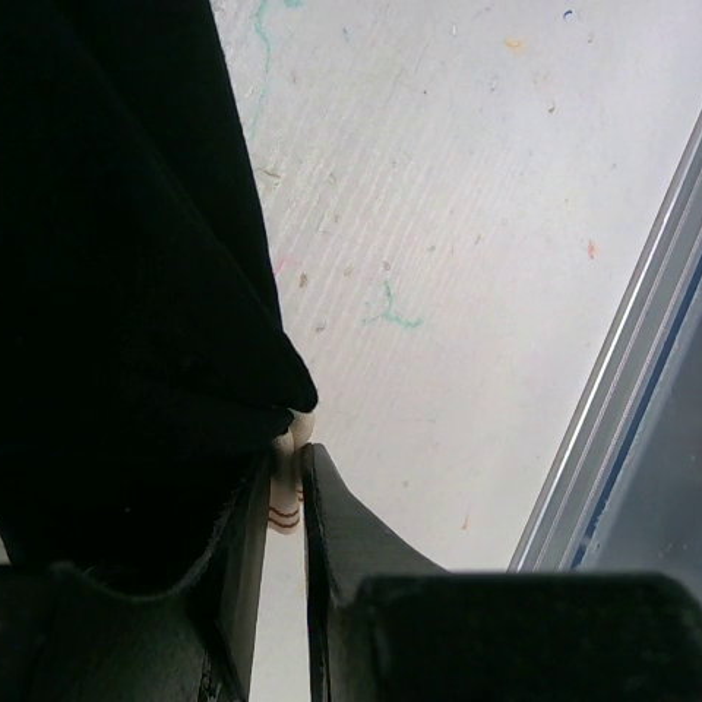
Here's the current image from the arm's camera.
I need to center on the black cloth seen at (62, 318). Shift left or right?

left

Camera distance of the black cloth seen at (62, 318), in metres?

0.111

